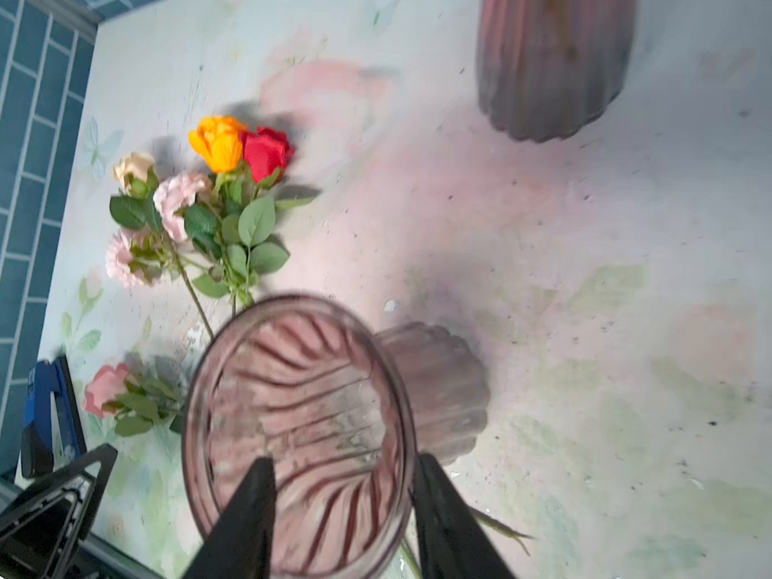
Gust hitting the pink vase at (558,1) on its outward-facing side: would it move left or right in the photo?
Left

Would the red rose at (268,150) need a longer hook than the pink vase to pull it in to the camera?
Yes

Zoomed in at the top of this image and scrolling down, which of the pink vase or the red rose at (268,150) comes into view first?
The pink vase

To tow the red rose at (268,150) farther from the pink vase, which way should the robot drag it, right or left?
Left

If you rotated this photo by 180 degrees, would the pink vase be the higher of the two, compared with the red rose at (268,150)?
No

